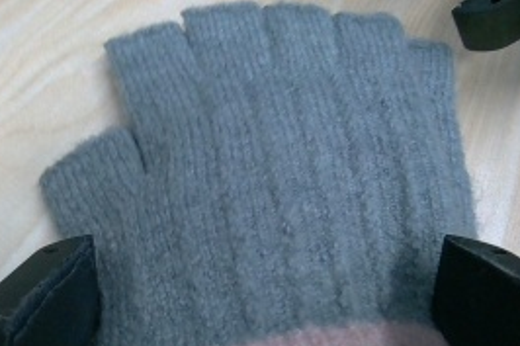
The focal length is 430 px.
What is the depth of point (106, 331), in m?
0.09
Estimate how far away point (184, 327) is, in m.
0.09
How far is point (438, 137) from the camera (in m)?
0.12
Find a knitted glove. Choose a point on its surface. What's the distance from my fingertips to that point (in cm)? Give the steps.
Where the fingertips would meet: pixel (265, 261), depth: about 11.4 cm
Knitted glove: pixel (270, 208), depth: about 9.7 cm
Ahead = object depth - fingertip depth = 9.7 - 11.4 = -1.7 cm
Right of the fingertips: about 0.0 cm
Down from the fingertips: about -1.3 cm
Straight-line distance = sqrt(ahead^2 + right^2 + down^2) = sqrt((-1.7)^2 + 0.0^2 + (-1.3)^2) = 2.1 cm
